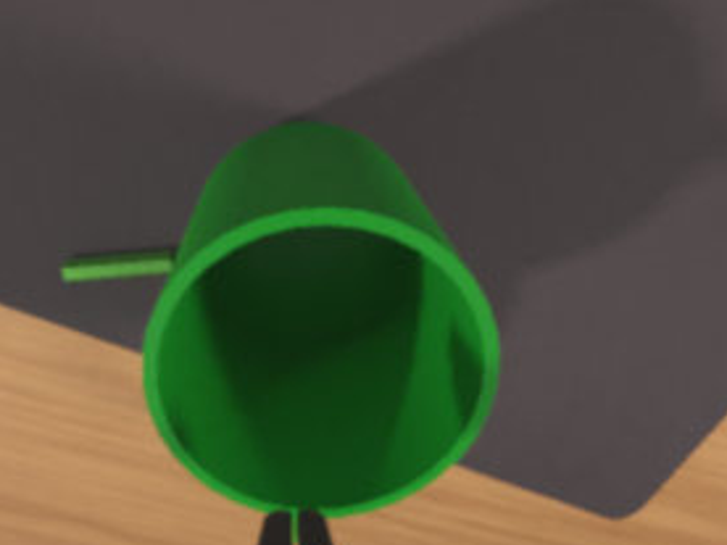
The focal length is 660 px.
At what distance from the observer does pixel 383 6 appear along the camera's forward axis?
202mm

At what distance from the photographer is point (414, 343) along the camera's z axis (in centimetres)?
19.1

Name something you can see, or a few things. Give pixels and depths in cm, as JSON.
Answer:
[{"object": "mug", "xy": [317, 333], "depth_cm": 23.0}]

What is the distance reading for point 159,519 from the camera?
0.258 meters

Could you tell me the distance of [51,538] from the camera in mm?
256

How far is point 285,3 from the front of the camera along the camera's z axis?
0.198m

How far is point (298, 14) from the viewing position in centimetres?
20.0

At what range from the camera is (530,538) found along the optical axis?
282 mm
